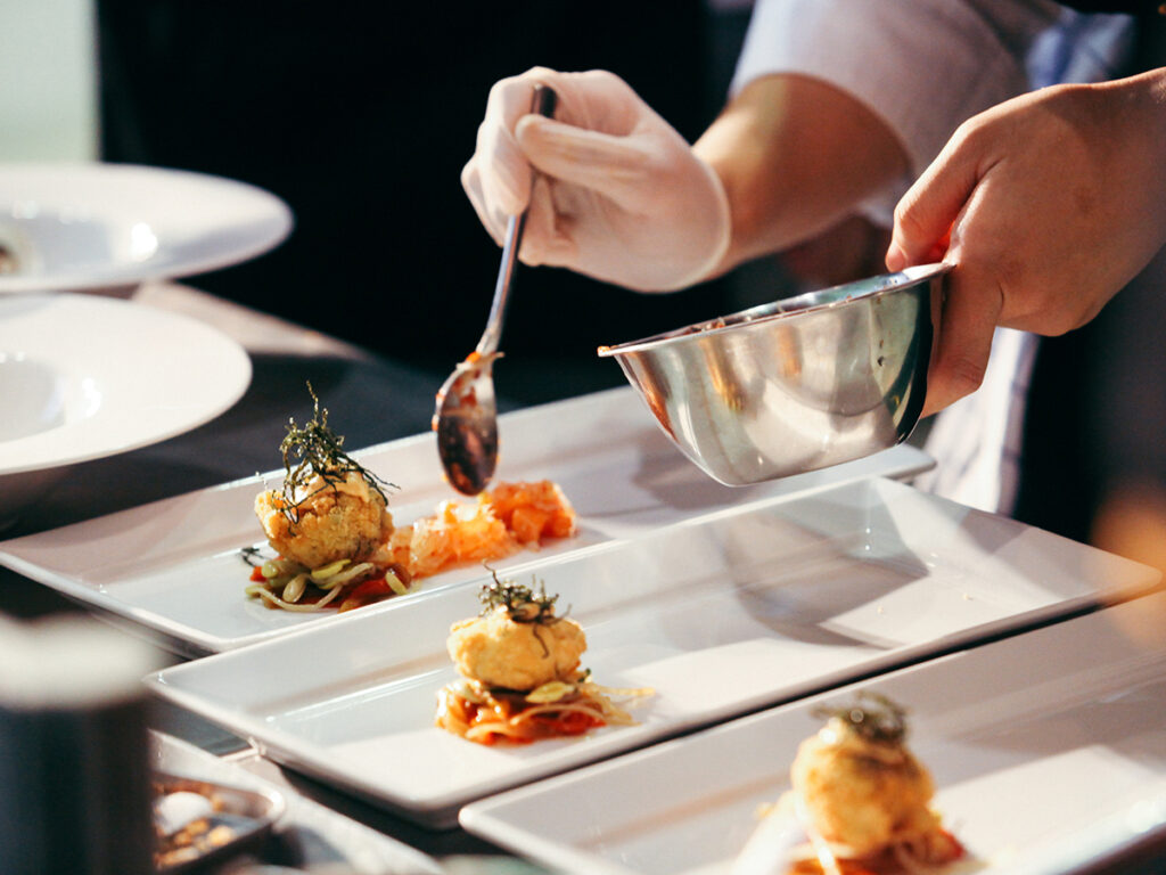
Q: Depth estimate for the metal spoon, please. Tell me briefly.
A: 810 millimetres.
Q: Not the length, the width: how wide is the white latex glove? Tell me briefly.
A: 87 millimetres, roughly.
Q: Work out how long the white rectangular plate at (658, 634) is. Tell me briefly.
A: It's 341 millimetres long.
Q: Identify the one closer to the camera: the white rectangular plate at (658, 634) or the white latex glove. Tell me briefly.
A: Going with the white rectangular plate.
